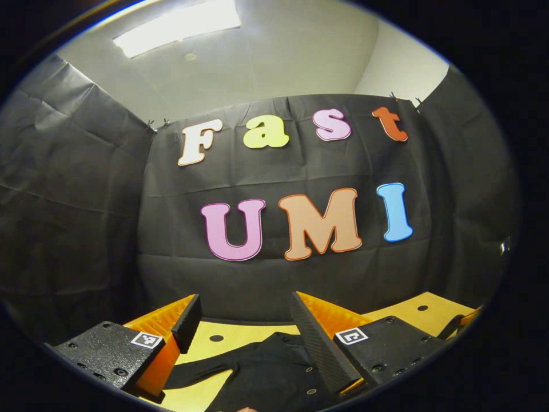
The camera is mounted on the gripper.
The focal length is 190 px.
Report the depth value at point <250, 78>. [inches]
70.2 in

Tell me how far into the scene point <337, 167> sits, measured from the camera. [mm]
771 mm

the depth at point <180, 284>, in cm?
69.8 cm

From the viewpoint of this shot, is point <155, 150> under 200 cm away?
yes

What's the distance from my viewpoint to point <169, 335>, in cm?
6.5 cm

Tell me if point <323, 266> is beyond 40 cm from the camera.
yes

